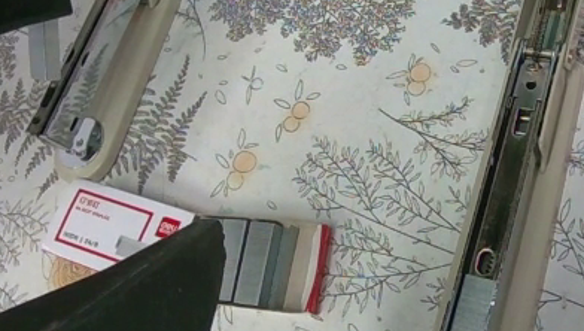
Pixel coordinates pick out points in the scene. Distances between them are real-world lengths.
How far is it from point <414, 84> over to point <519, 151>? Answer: Approx. 74 mm.
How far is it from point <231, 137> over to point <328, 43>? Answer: Approx. 66 mm.
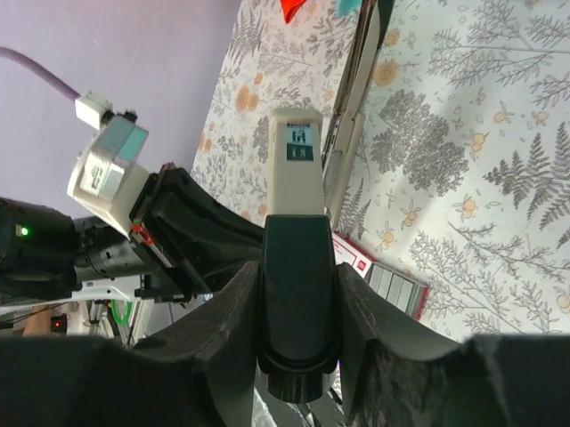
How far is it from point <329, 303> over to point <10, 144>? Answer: Approx. 769 mm.
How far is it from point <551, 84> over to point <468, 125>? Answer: Approx. 70 mm.
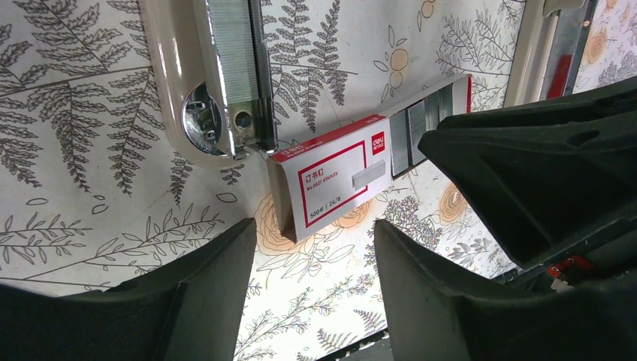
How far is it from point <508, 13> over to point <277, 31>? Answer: Approx. 164 mm.
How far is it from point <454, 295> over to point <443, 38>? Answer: Approx. 159 mm.
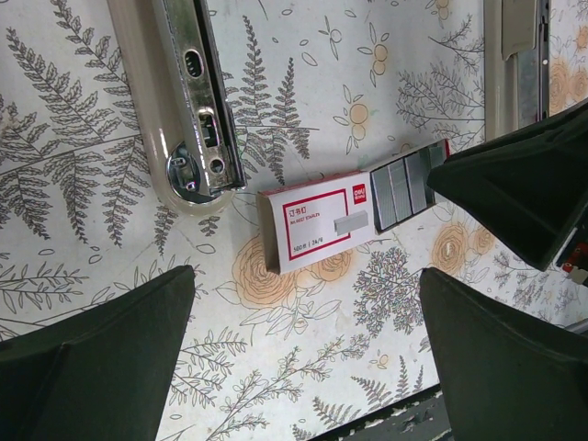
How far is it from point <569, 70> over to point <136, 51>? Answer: Approx. 344 mm.
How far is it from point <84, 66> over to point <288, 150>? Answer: Approx. 92 mm.
